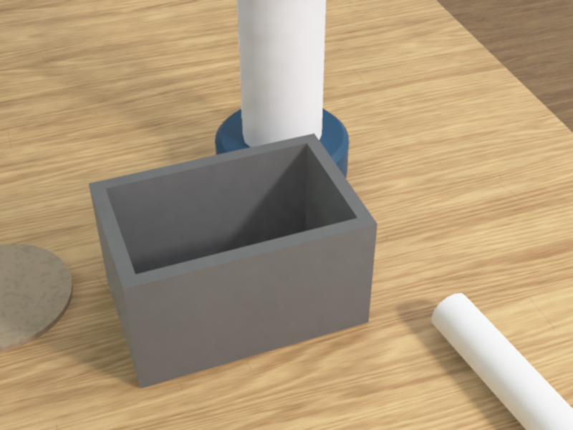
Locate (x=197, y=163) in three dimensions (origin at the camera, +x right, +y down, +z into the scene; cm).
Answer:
(-5.2, -3.0, 50.1)

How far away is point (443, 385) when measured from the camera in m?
0.475

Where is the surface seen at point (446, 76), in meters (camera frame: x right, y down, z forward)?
(0.135, -0.116, 0.722)

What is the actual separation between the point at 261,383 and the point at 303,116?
181 millimetres

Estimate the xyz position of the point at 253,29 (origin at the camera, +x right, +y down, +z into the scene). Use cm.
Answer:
(-2.0, -11.3, 52.3)

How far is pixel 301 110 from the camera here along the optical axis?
0.558 metres

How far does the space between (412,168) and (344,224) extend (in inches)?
7.12

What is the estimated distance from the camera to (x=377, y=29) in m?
0.784

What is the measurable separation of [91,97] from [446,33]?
321mm

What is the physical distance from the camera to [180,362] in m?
0.473

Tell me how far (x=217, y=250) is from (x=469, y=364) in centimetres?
17.2

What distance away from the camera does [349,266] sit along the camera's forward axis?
0.474m

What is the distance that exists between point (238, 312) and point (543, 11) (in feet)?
7.230

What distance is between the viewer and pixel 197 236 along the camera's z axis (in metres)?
0.531

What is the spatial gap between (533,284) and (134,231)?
9.77 inches

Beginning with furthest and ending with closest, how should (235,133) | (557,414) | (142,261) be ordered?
(235,133), (142,261), (557,414)

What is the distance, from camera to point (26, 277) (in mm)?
534

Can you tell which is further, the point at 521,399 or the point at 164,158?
the point at 164,158

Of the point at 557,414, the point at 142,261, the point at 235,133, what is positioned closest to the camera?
the point at 557,414

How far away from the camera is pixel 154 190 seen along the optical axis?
49.7 centimetres

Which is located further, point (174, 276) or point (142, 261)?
point (142, 261)

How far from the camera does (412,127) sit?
0.665m

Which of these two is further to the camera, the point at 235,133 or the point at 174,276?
the point at 235,133
